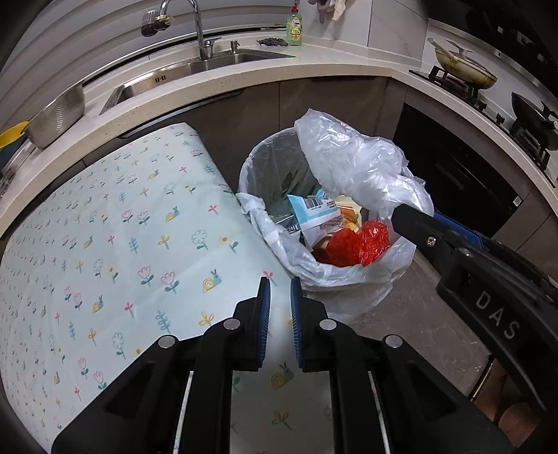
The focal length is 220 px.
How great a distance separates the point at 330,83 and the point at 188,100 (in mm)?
418

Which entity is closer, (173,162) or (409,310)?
(173,162)

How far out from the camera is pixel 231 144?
20.50 inches

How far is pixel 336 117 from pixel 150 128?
0.578 meters

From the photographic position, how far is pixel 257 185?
312mm

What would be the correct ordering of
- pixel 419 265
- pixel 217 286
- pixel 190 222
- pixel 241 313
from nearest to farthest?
1. pixel 241 313
2. pixel 217 286
3. pixel 190 222
4. pixel 419 265

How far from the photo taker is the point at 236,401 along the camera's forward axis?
116 mm

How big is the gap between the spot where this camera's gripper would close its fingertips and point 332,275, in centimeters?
6.8

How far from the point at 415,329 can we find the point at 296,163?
936 mm

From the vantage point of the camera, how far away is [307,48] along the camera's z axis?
0.671 meters

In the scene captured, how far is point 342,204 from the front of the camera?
37.5 cm

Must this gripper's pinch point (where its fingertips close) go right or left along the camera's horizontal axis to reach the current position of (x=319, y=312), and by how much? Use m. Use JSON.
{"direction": "right", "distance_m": 0.018}

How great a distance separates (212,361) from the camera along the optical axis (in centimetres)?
5.4

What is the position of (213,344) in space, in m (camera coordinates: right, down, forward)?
(-0.022, 0.039, 0.062)

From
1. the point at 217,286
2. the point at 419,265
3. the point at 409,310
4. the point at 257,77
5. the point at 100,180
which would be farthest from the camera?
the point at 419,265

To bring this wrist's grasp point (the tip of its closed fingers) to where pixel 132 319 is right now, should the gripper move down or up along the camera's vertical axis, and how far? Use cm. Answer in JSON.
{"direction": "down", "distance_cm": 4.9}

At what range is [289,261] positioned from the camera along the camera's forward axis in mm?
189

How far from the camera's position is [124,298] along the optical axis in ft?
0.523

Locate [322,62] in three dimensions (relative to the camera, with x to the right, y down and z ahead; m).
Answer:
(0.120, -0.458, 0.463)

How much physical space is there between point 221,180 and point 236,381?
21.8 cm

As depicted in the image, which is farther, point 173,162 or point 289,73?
point 289,73

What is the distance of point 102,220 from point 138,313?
0.156m

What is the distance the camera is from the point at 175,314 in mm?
155

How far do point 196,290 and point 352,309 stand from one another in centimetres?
18.3

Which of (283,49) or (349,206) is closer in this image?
(349,206)

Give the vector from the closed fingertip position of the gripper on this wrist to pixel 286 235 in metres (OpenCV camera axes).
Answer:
(0.007, -0.027, 0.069)

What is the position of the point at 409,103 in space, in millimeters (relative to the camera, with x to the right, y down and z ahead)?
(498, -470, 613)
